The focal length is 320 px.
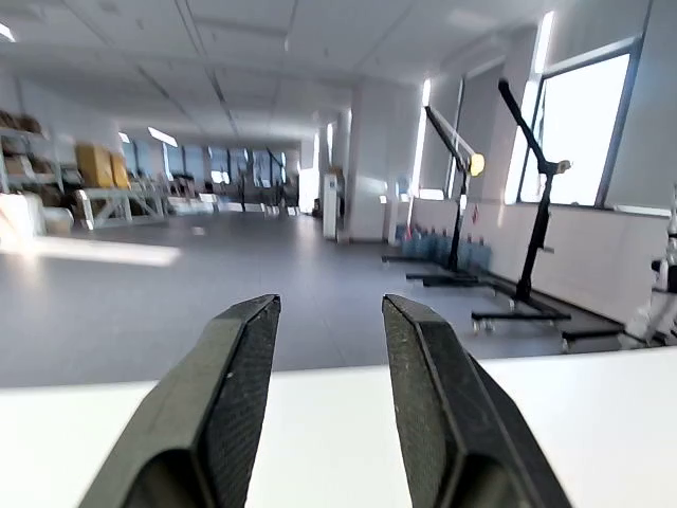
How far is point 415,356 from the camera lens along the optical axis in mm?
70

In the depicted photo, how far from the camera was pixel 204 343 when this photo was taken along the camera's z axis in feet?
0.22

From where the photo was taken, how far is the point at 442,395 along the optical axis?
5.8cm

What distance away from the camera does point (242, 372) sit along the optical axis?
2.65 inches

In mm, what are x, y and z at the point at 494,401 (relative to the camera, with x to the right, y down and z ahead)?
(28, 23, 58)

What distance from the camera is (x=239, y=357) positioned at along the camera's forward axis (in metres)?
0.07

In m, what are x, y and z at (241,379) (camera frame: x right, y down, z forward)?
(-0.020, 0.021, 0.067)

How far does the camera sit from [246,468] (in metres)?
0.07

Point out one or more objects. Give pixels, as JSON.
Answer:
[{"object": "white table", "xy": [323, 446]}]

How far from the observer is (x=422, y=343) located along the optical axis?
69 millimetres

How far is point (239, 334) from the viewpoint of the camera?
0.229 ft
